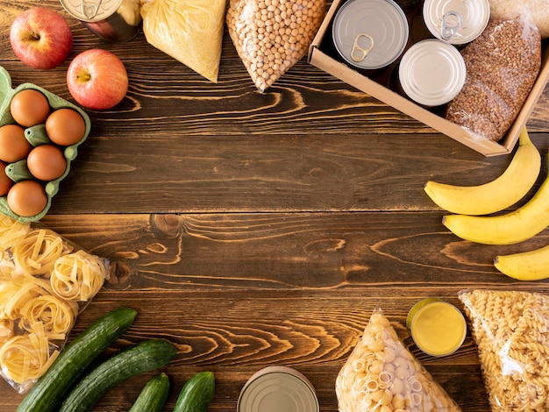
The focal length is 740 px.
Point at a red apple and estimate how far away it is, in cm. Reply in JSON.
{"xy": [40, 38], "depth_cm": 83.7}
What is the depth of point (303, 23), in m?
0.826
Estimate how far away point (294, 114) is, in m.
0.868
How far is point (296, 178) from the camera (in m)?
0.865
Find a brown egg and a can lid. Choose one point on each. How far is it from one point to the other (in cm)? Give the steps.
Brown egg: at (27, 198), depth ≈ 81.2 cm
Can lid: at (431, 72), depth ≈ 79.9 cm
Gap across the image ≈ 46.2 cm
Depth gap = 81.2 − 79.9 = 1.3 cm
Straight-line distance = √(gap across the image² + depth gap²) = √(46.2² + 1.3²) = 46.2 cm
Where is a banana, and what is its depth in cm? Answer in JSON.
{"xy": [492, 188], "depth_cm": 84.7}
